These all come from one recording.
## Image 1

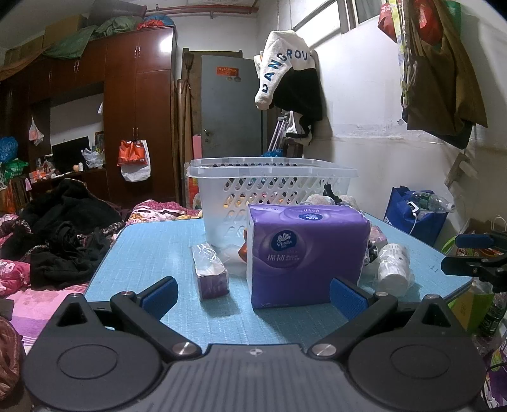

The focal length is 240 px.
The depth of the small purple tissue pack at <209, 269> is 24.0 cm.
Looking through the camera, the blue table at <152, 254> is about 34.4 cm away.
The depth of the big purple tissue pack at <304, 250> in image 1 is 20.8 cm.
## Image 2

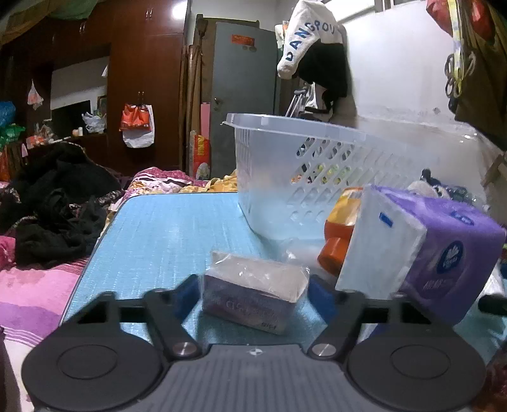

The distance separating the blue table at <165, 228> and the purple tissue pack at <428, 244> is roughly 25.2 cm.
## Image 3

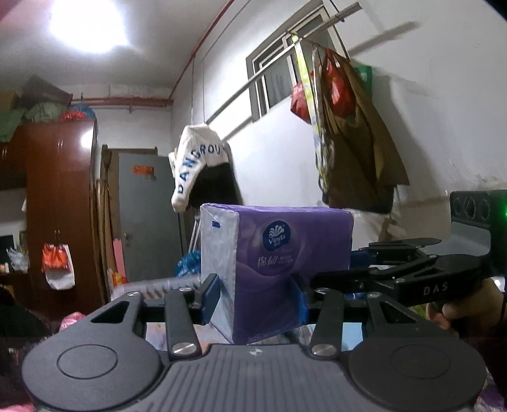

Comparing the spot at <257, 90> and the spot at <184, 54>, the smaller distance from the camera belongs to the spot at <257, 90>.
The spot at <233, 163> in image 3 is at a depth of 164.5 cm.
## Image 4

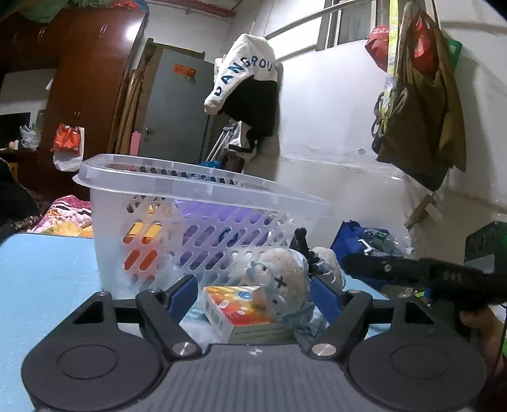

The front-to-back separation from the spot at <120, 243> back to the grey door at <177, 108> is 210.9 cm.
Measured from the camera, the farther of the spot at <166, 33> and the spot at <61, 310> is the spot at <166, 33>.
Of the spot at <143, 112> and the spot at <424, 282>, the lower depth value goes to the spot at <424, 282>.
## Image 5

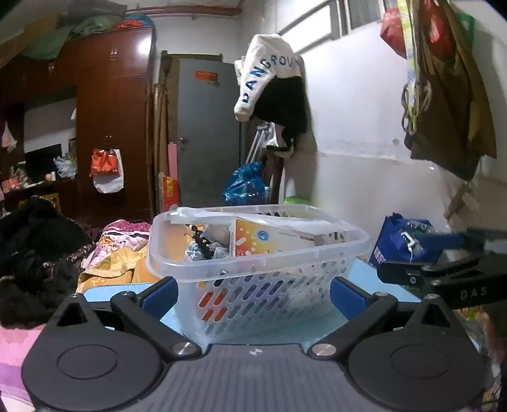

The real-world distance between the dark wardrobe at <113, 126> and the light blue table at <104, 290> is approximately 214.7 cm.
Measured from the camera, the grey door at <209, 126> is 246.8 cm away.
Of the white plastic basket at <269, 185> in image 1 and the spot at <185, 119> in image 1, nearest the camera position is the white plastic basket at <269, 185> in image 1.
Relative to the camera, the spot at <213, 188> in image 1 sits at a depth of 32.7 cm.
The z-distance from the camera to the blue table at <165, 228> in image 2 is 26.1 cm.
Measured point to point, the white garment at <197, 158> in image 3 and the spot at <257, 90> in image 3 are 63.1 cm apart.
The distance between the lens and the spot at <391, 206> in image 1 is 80.0 cm.
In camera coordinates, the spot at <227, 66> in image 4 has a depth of 108.3 cm.
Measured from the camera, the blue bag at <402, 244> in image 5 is 65.5 cm away.
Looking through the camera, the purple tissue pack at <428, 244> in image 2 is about 8.7 cm away.
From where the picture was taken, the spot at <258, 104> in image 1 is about 130.0 cm away.
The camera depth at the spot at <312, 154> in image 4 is 110.2 cm.
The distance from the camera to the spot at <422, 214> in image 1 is 65.9 cm.
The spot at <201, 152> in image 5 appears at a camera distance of 253.4 cm.
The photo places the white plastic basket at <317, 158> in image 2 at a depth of 21.0 cm.
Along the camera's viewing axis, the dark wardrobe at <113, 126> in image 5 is 185.4 cm out.
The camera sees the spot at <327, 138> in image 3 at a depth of 66.6 cm.
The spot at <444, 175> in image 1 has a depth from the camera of 64.2 cm.
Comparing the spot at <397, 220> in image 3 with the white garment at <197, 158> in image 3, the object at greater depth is the white garment at <197, 158> in image 3.
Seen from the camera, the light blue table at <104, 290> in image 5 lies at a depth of 34.2 cm.
